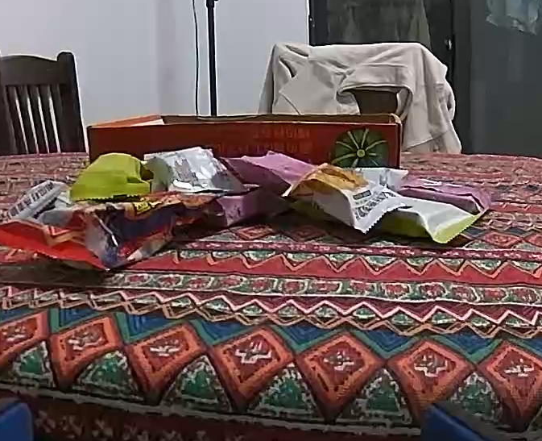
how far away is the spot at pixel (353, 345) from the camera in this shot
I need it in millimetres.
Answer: 238 mm.
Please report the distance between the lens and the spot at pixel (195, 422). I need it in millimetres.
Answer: 218 mm.
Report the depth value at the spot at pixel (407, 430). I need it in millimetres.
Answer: 206 mm.
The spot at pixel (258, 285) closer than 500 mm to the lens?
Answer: Yes.
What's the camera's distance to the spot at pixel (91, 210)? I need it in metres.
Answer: 0.329 m.
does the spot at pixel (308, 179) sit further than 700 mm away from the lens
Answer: No.
